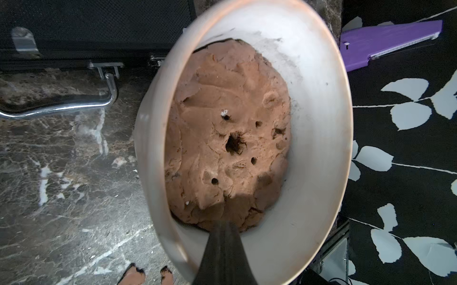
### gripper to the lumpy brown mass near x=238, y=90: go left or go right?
right

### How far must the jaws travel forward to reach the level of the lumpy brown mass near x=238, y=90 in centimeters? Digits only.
6.6

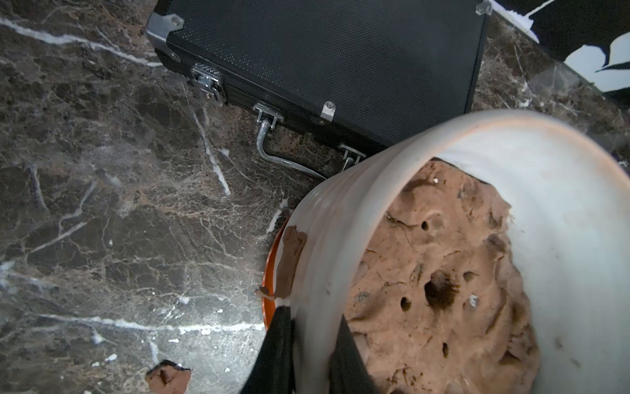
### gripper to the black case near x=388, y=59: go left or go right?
right

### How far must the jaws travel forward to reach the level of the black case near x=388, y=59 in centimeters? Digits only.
18.2

